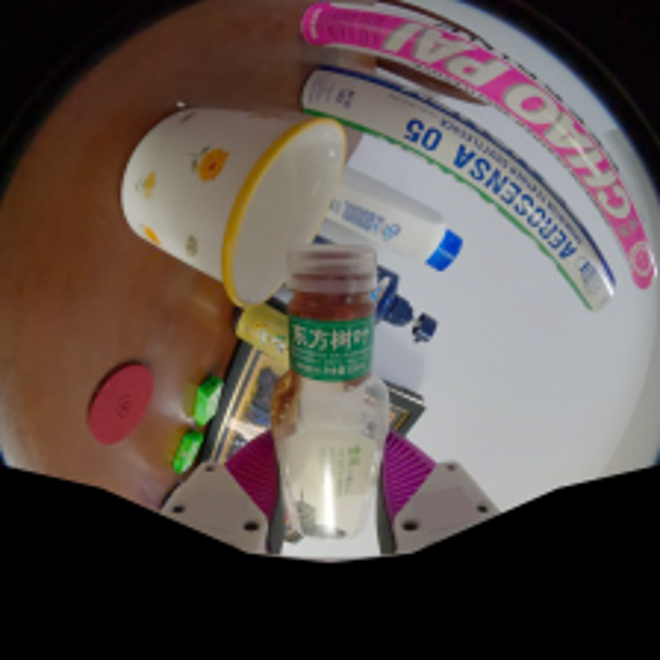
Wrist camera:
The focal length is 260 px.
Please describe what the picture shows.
A gripper with purple pads holds a bottle above a brown and white surface on which a cup, long printed boxes, a white tube with a blue cap, a red disc and small green items are lying.
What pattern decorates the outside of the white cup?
The outside of the white cup is decorated with scattered small flowers, including orange ones.
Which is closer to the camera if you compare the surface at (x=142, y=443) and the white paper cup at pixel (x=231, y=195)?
the white paper cup at pixel (x=231, y=195)
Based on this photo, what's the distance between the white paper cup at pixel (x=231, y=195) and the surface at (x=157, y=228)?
about 4.8 cm
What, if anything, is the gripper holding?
The gripper is holding a clear bottle with a green label.
